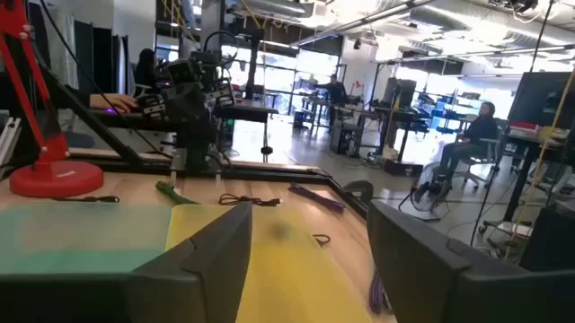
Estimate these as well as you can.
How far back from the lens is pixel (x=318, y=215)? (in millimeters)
627 mm.
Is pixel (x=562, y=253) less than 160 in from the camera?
Yes.
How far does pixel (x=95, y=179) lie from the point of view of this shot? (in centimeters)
58.5 cm.
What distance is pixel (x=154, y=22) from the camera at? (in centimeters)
442.9 cm.
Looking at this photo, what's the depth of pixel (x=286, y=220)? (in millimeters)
579 mm.
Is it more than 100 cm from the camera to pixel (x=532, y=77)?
Yes.
